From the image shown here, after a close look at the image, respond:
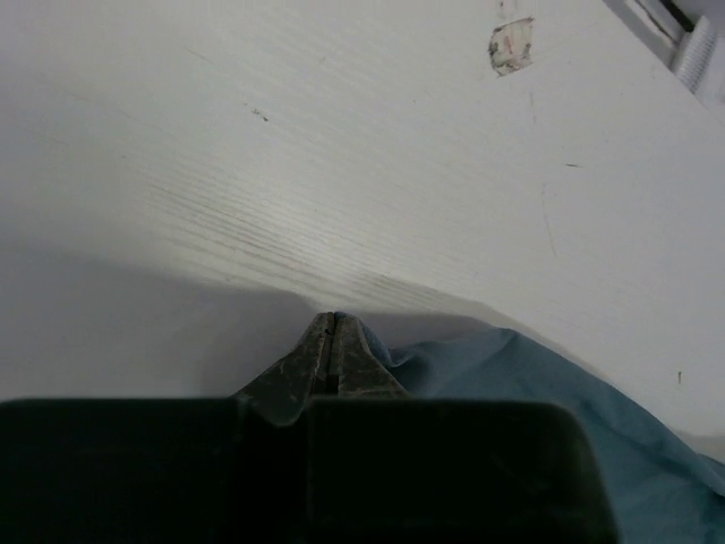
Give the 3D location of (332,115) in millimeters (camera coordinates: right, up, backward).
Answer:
(-8, 60, -165)

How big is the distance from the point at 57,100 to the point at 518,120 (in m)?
0.184

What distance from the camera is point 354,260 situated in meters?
0.178

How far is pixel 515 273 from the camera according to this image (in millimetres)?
223

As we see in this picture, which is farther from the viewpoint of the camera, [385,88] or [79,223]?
[385,88]

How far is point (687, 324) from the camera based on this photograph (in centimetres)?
31.1

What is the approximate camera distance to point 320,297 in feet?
0.569

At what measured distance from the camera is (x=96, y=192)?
0.134m

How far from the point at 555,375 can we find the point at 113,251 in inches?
8.54

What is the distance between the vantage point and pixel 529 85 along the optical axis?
0.209 metres

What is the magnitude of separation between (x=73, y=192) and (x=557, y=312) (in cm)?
22.9

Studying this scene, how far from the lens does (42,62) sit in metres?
0.123

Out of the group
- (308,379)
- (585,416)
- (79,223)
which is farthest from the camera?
(585,416)

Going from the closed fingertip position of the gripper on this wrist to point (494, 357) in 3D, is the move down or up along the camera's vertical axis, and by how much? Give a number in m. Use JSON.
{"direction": "down", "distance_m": 0.023}

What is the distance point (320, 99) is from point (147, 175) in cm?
6.6

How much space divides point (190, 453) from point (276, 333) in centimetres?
13.6

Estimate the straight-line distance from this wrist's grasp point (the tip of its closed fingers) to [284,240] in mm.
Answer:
39

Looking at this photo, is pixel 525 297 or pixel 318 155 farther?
pixel 525 297

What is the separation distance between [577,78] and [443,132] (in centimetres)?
9.1

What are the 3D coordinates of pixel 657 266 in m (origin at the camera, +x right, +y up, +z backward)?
(0.195, 0.006, -0.283)

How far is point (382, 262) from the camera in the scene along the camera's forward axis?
18.5cm

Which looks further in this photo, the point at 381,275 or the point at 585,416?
the point at 585,416

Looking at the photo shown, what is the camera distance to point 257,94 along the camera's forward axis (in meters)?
0.152

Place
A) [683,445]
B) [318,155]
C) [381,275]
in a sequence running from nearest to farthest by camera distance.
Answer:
[318,155] → [381,275] → [683,445]

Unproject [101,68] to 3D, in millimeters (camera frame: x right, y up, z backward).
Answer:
(-75, 61, -130)

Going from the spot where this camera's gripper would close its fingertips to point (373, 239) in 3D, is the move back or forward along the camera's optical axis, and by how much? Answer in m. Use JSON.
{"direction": "forward", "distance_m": 0.032}

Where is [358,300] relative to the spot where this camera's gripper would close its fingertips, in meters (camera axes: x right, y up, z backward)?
(0.007, 0.007, -0.032)
